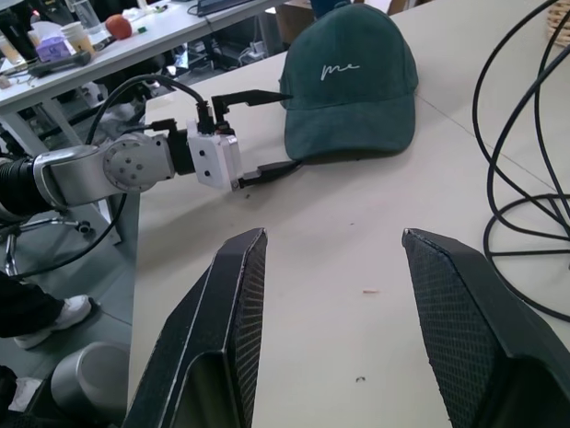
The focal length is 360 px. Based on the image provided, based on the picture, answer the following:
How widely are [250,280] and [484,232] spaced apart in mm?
295

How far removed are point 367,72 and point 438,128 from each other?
0.377 ft

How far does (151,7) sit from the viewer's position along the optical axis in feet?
4.95

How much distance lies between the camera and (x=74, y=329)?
51.46 inches

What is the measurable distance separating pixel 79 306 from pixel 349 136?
1279 millimetres

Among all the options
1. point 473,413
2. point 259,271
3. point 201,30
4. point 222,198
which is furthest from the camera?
point 201,30

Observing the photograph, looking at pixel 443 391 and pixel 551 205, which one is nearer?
pixel 443 391

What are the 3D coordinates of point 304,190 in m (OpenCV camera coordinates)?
(0.023, -0.028, 0.424)

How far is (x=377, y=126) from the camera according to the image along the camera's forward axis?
0.43m

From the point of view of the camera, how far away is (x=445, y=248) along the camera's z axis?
79 millimetres

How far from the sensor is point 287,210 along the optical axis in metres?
0.40

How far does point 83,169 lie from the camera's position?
34.9 cm

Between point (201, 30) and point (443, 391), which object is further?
point (201, 30)

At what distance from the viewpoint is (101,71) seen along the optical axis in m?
1.11

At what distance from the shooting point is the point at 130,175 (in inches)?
14.61

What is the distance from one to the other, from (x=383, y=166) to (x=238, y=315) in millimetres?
391

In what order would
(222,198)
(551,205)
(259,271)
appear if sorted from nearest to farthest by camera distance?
(259,271) → (551,205) → (222,198)

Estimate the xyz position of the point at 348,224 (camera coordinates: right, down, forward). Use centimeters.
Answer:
(6.4, 1.0, 36.6)

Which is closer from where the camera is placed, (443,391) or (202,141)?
(443,391)

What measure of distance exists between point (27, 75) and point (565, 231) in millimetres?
1482

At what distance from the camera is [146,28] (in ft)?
4.16

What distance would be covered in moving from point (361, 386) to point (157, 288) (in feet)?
0.71

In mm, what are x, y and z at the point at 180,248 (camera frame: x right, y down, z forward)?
(-114, 38, 394)
